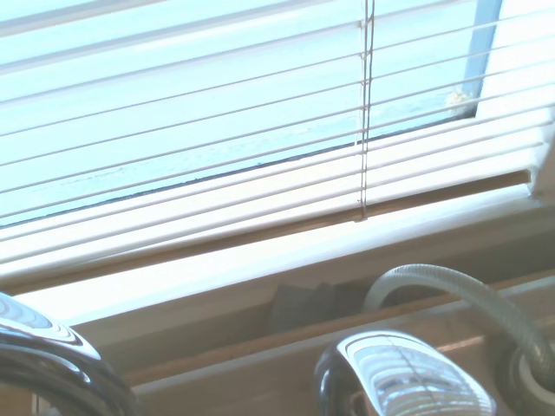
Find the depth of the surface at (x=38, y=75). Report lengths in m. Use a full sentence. The camera sees the surface at (x=38, y=75) at a depth of 0.430 metres.
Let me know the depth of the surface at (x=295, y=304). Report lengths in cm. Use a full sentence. The distance between the lens and the surface at (x=295, y=304) is 64.2 centimetres.
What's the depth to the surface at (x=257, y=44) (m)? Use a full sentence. Seen from the camera, the surface at (x=257, y=44) lies at a depth of 0.444 metres.
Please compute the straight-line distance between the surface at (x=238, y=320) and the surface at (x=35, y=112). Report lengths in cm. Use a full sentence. In the real scene, the surface at (x=238, y=320) and the surface at (x=35, y=112) are separated by 34.0 centimetres, point to point.
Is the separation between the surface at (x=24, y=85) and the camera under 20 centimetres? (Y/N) N
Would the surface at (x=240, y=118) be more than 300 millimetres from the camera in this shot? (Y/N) Y
